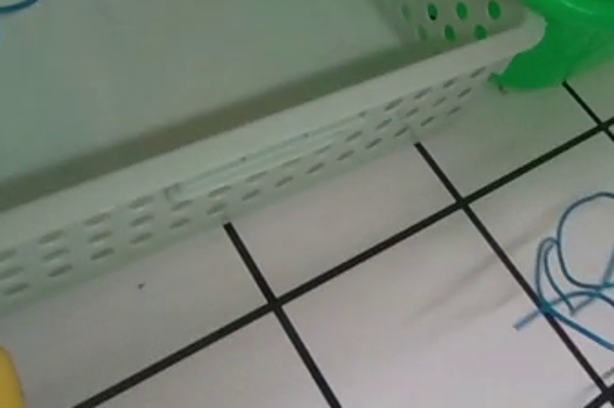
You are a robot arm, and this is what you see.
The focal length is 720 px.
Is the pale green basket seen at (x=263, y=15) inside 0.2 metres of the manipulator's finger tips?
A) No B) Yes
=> A)
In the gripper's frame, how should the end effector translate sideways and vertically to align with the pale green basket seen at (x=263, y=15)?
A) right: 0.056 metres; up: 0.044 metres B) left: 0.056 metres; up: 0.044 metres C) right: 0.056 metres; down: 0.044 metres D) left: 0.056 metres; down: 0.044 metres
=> D)
